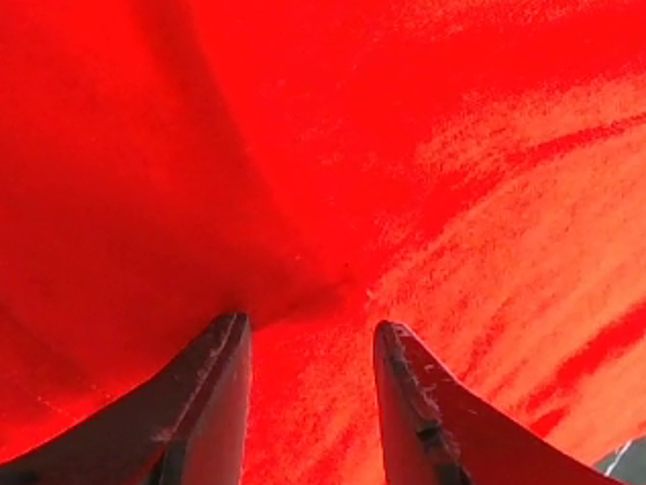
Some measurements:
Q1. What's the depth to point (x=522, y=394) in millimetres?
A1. About 219mm.

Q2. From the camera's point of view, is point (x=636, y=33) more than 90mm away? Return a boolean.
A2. true

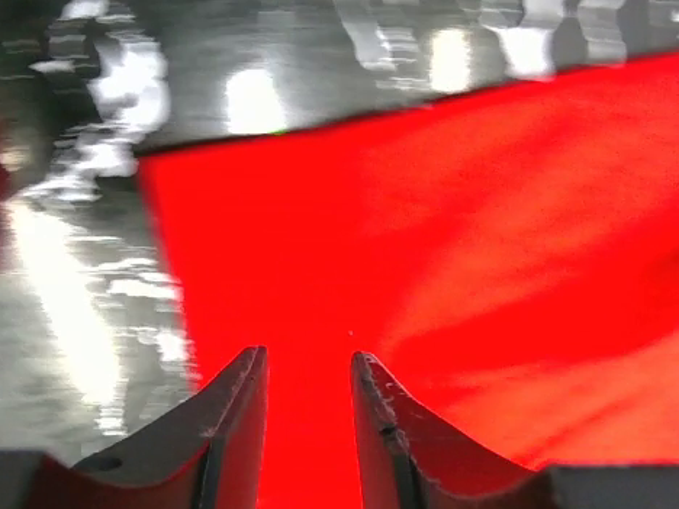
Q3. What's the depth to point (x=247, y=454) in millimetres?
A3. About 112mm.

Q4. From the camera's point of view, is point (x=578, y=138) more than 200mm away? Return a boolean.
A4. true

